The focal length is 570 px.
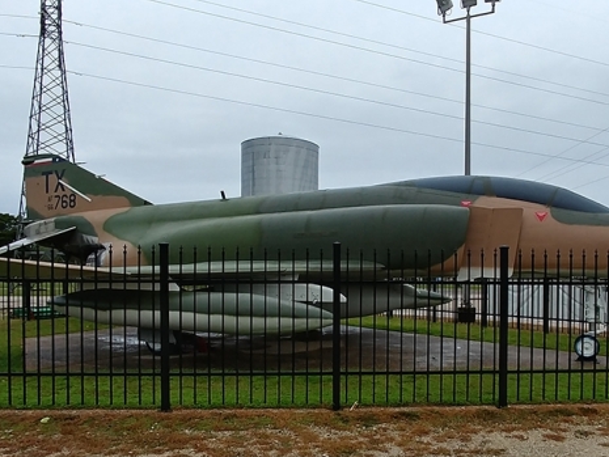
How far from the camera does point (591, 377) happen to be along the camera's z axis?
28.4 feet

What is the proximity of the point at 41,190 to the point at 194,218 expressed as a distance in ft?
18.2

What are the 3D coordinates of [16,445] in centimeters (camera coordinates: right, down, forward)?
(-274, 207, 546)

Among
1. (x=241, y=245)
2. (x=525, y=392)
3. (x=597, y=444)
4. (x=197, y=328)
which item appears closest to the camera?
(x=597, y=444)

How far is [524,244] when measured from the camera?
10036mm

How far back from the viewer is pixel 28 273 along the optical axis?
10.2 meters

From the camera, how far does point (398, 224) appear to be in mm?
10501

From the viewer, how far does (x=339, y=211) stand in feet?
37.3

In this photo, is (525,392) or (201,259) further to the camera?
(201,259)

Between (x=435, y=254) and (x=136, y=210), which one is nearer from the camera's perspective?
(x=435, y=254)

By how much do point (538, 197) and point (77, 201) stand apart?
1163 cm

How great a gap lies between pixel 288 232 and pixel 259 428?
236 inches

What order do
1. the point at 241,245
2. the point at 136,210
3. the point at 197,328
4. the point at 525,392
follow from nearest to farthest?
the point at 525,392 → the point at 197,328 → the point at 241,245 → the point at 136,210

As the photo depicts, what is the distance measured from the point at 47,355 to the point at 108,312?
7.86 feet

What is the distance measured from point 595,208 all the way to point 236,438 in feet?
26.6

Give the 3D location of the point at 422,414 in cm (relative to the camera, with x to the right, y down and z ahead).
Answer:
(133, 210, 627)

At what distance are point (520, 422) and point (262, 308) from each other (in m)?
4.39

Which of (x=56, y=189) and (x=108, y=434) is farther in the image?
(x=56, y=189)

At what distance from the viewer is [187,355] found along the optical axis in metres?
11.4

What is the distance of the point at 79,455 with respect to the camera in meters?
5.18

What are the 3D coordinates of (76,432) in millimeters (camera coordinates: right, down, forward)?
(-2319, 2089, 5824)

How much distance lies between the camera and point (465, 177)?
1148 centimetres

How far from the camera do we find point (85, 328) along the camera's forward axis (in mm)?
17350
